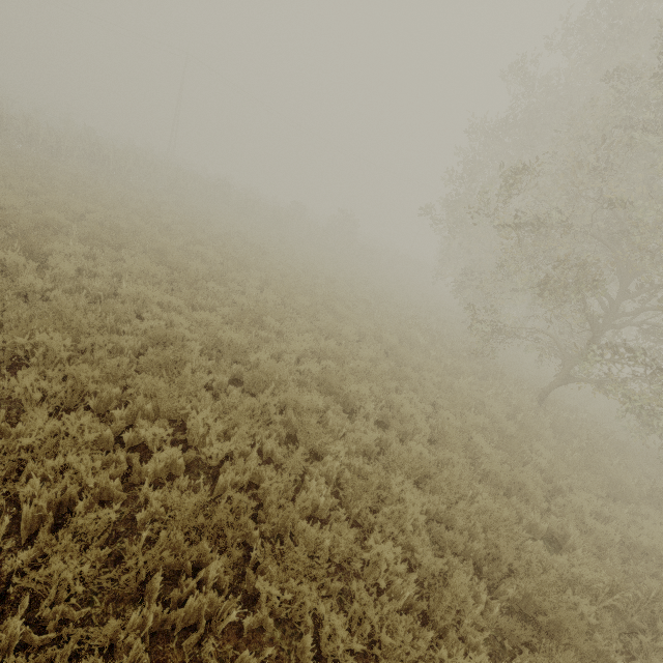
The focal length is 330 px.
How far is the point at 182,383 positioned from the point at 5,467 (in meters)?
2.35

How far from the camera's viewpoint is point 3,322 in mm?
5348

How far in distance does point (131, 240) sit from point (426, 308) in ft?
51.1

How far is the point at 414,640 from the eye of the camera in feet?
11.4

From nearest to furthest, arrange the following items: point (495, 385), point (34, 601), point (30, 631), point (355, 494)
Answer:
point (30, 631)
point (34, 601)
point (355, 494)
point (495, 385)

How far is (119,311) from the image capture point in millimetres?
6766

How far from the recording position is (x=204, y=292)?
9234 mm

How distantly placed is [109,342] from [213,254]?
6.90 metres

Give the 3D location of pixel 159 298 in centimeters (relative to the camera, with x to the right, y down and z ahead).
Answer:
(-406, -77, 781)

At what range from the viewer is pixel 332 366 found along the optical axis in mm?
8109

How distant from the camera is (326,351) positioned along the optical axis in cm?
868

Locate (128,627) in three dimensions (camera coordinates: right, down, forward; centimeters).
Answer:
(-167, 244, 273)

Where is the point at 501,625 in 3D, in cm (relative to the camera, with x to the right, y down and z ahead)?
(216, 372, 420)

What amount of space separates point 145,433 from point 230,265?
9051 millimetres

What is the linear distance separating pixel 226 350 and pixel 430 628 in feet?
18.8

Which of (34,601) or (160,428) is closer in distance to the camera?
(34,601)

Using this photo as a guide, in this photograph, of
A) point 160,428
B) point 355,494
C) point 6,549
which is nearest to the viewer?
point 6,549

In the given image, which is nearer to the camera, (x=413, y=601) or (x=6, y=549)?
(x=6, y=549)

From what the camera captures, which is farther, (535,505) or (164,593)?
(535,505)

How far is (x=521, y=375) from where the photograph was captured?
49.1 ft

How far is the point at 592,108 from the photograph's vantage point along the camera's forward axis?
9391 mm

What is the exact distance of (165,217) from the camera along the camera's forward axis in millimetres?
14555

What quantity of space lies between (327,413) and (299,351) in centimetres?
220
